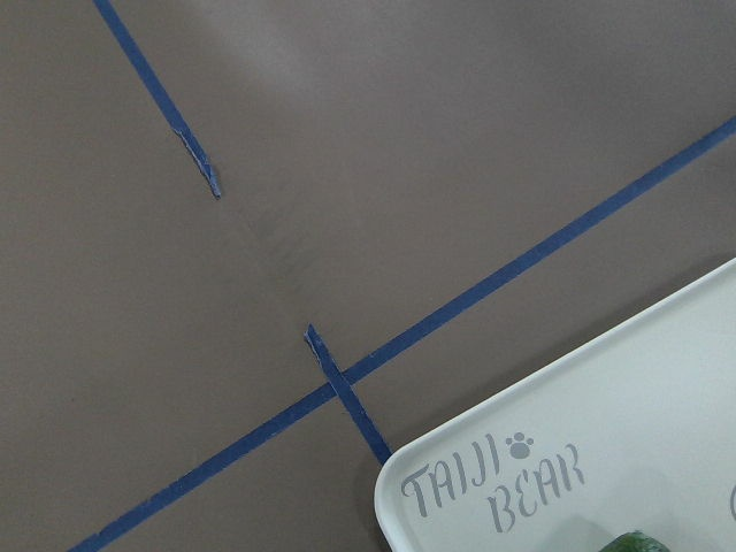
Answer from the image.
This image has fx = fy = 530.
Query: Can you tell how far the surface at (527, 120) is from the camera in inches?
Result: 14.4
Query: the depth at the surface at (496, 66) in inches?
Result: 14.7
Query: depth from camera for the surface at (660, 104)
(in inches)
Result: 14.5
